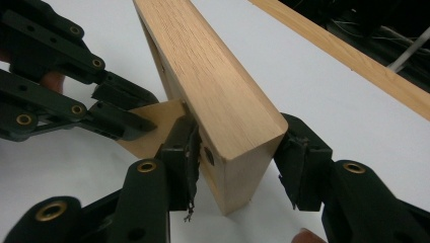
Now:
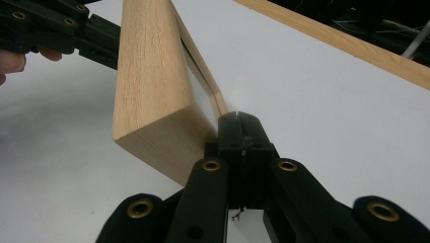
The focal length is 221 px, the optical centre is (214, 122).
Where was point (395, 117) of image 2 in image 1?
[382, 138]
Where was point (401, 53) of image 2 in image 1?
[392, 61]
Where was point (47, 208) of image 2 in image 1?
[22, 206]
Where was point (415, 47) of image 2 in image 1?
[406, 57]
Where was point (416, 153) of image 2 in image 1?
[396, 177]
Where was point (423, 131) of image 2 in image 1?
[406, 154]
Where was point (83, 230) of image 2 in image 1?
hidden
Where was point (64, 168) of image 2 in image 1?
[43, 163]
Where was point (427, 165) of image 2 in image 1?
[405, 190]
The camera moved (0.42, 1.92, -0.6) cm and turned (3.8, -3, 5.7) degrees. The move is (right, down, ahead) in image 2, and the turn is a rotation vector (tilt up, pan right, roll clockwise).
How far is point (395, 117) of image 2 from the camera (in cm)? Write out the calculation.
In image 1: (382, 138)
Lens distortion: small
With the camera's turn undone = (382, 138) rotated by (-3.8, 3, -5.7) degrees = (403, 136)
Parallax in y = 136 - 117 = 19 px
Pixels from centre = 136 - 122 = 14 px
Depth = (focal length * move down - pixels from centre * move ahead) / parallax = (221 * 1.92 - 14 * (-0.6)) / 19 = (424.32 - (-8.4)) / 19 = 432.72 / 19 = 22.8 cm
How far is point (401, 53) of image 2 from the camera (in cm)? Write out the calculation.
In image 1: (392, 61)
Lens distortion: small
With the camera's turn undone = (392, 61) rotated by (-3.8, 3, -5.7) degrees = (402, 56)
Parallax in y = 56 - 53 = 3 px, too small to triangulate
Estimated depth ~ 136.2 cm
